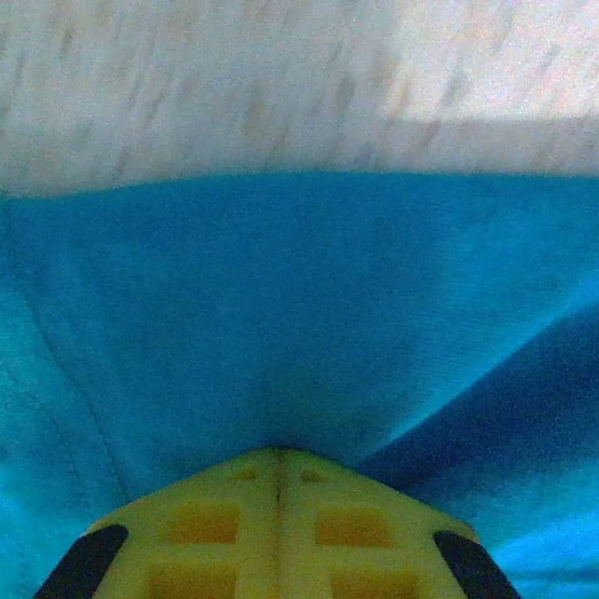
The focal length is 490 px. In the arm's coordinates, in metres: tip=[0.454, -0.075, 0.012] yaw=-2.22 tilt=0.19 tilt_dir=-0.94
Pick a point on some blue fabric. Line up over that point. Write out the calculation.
Blue fabric: pixel (248, 313)
Where the gripper would land: (278, 477)
Error right in the image ≈ -0.005 m
Error up in the image ≈ 0.034 m
Image right, in the arm's axes = (cos(yaw), sin(yaw)) = (cos(-2.22), sin(-2.22)) = (-0.605, -0.797)
Image up, in the arm's axes = (-sin(yaw), cos(yaw)) = (0.797, -0.605)
Move = error right * image right + error up * image up = -0.005 * (-0.605, -0.797) + 0.034 * (0.797, -0.605) = (0.030, -0.017) m
New position = tip + move = (0.454, -0.075) + (0.030, -0.017) = (0.484, -0.092) m
Length of the move = sqrt(0.030^2 + (-0.017)^2) = 0.034 m
Lined up already (within 0.02 m)? 0.034 >= 0.02, so no
